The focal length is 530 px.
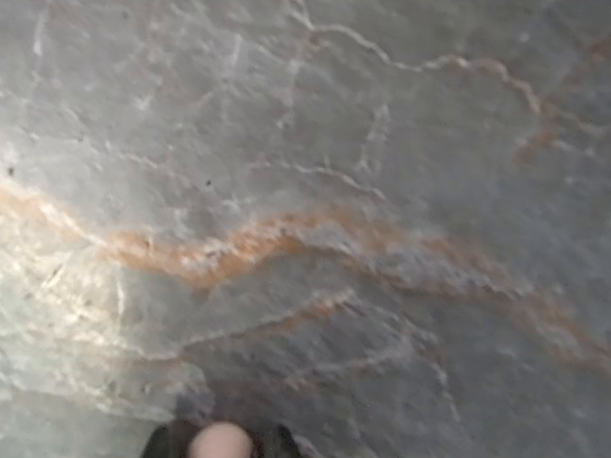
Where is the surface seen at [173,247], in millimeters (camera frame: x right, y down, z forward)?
(-23, 3, 91)

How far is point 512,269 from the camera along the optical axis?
9.6 cm

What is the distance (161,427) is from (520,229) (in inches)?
2.66

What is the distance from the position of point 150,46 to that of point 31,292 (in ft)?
0.153

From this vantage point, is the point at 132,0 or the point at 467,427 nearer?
the point at 132,0

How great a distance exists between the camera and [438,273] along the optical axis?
0.095 m

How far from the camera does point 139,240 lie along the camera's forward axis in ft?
0.295

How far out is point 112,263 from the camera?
91mm

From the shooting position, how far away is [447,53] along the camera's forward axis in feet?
0.279

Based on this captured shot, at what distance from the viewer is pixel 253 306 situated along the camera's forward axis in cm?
9.5

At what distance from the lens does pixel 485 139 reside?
8.9 cm

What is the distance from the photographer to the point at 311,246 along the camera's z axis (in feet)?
0.303

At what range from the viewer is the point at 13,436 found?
0.099 metres

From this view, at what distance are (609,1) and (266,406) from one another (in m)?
0.082

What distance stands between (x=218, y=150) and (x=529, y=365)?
2.46 inches

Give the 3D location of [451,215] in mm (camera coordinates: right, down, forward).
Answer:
(23, -3, 93)

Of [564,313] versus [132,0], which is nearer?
[132,0]

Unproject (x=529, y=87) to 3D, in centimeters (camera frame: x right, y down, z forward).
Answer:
(3.4, -2.1, 8.8)

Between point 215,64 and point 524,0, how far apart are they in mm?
48

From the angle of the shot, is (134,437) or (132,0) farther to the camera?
(134,437)
